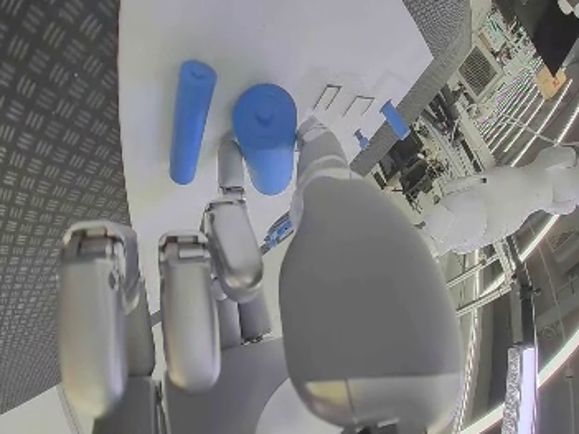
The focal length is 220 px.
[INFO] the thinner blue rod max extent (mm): 49
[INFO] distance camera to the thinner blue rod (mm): 83
